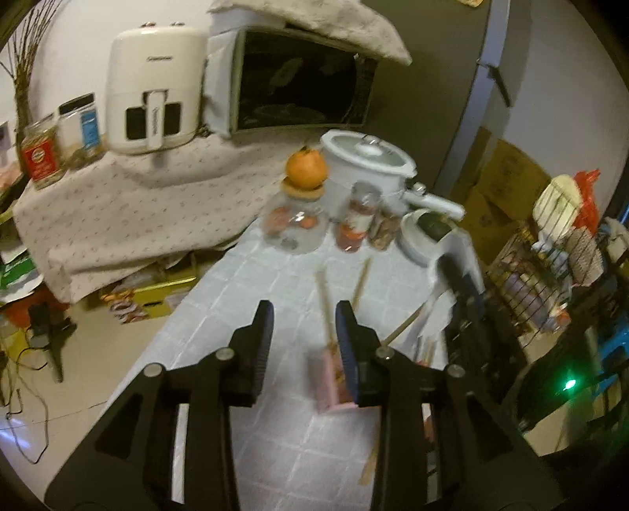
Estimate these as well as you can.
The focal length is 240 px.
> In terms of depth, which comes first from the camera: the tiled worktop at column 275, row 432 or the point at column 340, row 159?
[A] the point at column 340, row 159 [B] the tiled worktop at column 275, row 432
B
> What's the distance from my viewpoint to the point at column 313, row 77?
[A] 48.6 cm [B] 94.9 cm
A
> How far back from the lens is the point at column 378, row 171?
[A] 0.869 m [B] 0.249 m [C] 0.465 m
C
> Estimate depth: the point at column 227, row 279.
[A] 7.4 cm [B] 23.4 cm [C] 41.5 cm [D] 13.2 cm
C
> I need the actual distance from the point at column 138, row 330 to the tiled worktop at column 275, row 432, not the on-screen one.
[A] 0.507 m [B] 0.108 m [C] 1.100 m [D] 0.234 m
A
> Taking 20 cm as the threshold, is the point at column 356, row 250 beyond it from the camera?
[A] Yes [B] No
A
